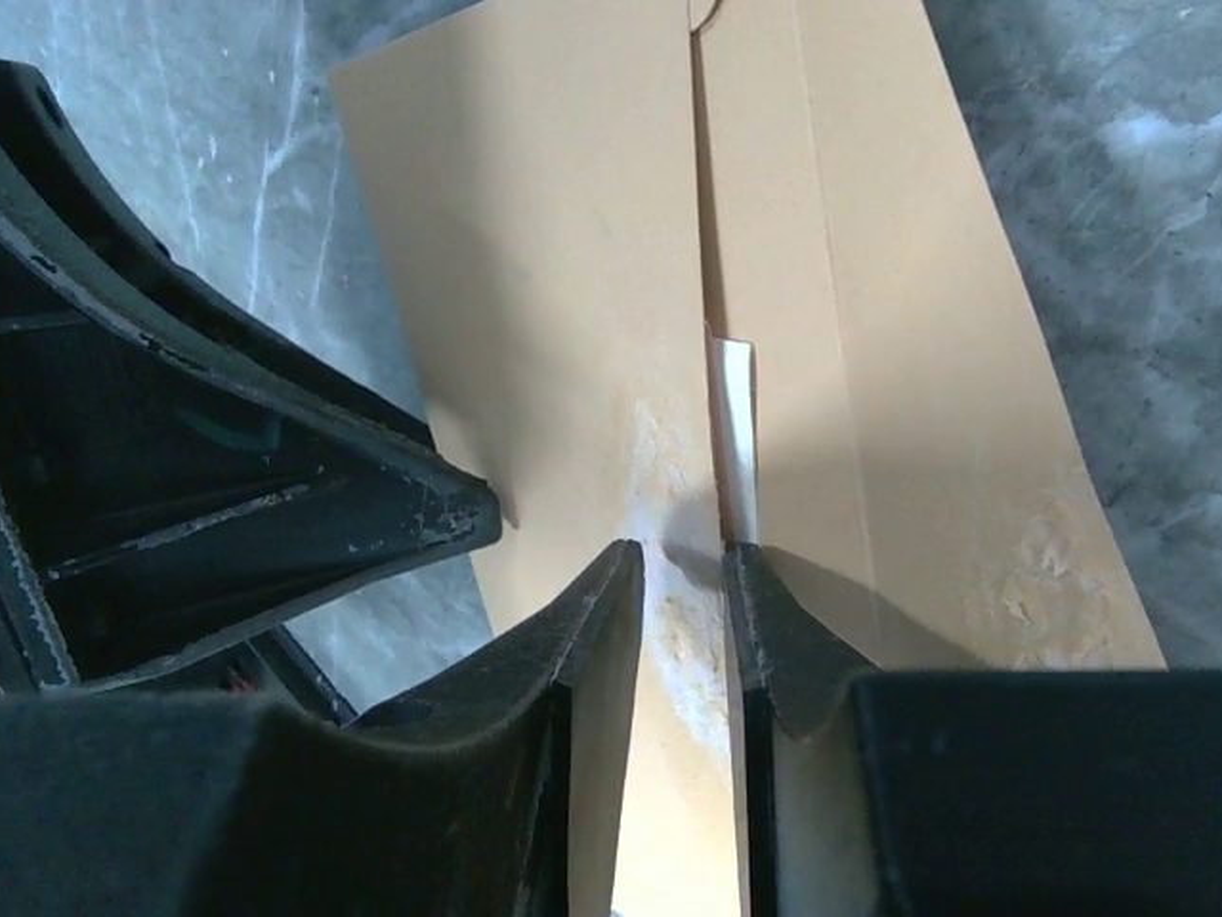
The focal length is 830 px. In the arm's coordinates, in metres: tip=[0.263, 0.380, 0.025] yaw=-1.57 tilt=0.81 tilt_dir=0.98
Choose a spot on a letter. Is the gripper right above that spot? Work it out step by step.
Letter: pixel (734, 411)
Going straight down, the gripper lands at: (700, 549)
Gap right in the image ≈ 0.007 m
Gap up in the image ≈ 0.028 m
Image right, in the arm's axes = (cos(yaw), sin(yaw)) = (cos(-1.57), sin(-1.57)) = (0.001, -1.000)
Image up, in the arm's axes = (-sin(yaw), cos(yaw)) = (1.000, 0.001)
Move = gap right · image right + gap up · image up = 0.007 · (0.001, -1.000) + 0.028 · (1.000, 0.001) = (0.028, -0.007) m
New position = tip + move = (0.263, 0.380) + (0.028, -0.007) = (0.291, 0.373) m
Length of the move = √(0.028² + (-0.007)²) = 0.029 m
Lined up (within 0.02 m)? 0.029 ≥ 0.02, so no
